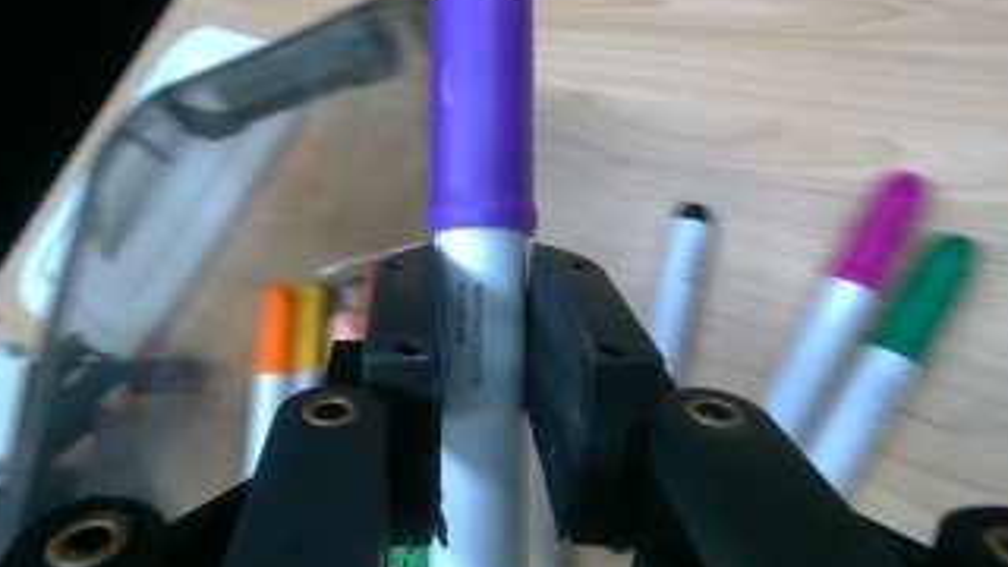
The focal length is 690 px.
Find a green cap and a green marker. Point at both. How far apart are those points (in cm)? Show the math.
Green cap: pixel (933, 285), depth: about 22.3 cm
Green marker: pixel (877, 385), depth: about 22.0 cm
Offset in the image plane: about 3.9 cm
Depth offset = 22.3 - 22.0 = 0.3 cm
Total distance = sqrt(offset in the image plane^2 + depth offset^2) = sqrt(3.9^2 + 0.3^2) = 3.9 cm
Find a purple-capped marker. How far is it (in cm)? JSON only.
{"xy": [848, 297], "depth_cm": 23.2}
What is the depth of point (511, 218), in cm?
10.5
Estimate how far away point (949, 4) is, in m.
0.266
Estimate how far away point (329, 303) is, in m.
0.350
